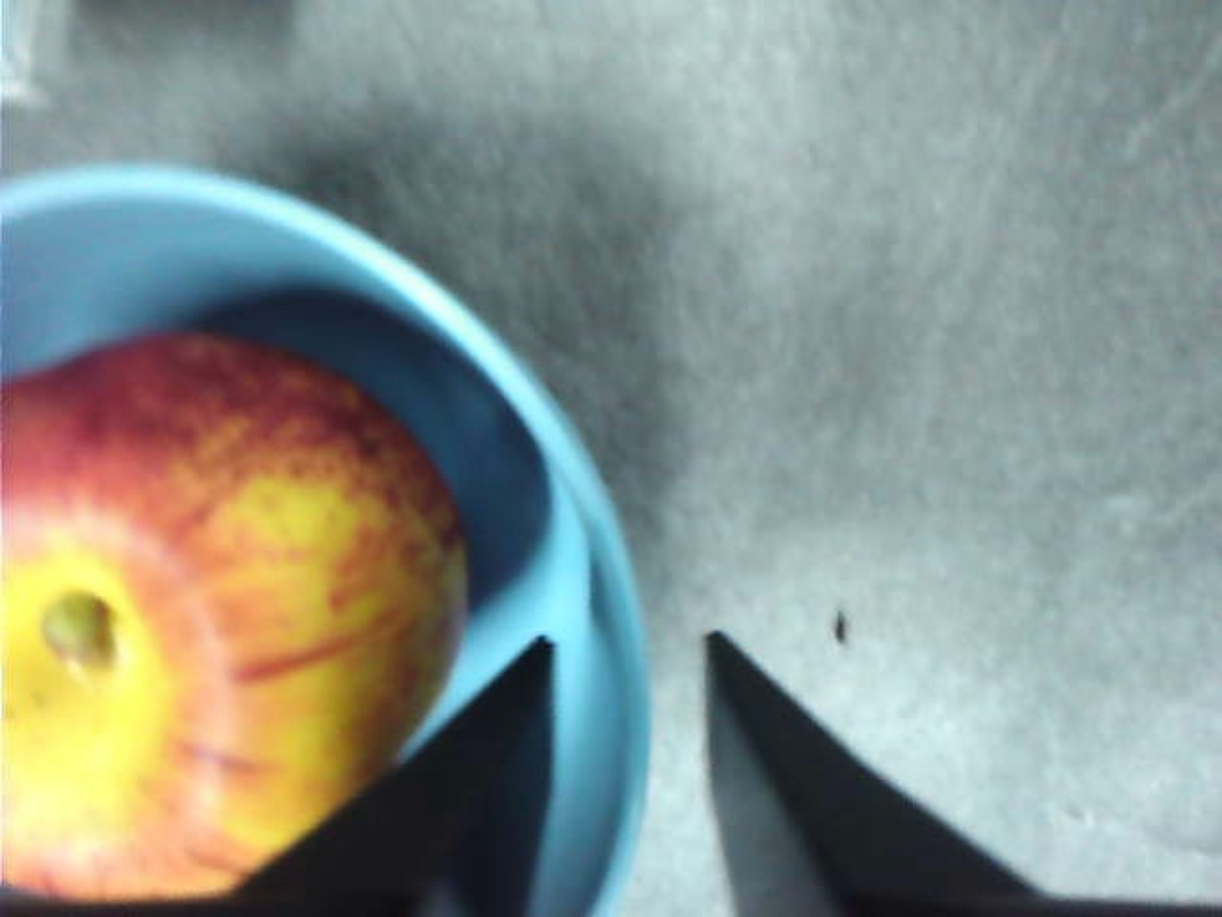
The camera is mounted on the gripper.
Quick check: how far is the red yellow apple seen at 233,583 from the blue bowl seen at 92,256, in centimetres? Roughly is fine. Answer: 5
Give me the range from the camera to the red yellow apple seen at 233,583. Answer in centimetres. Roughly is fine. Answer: 9
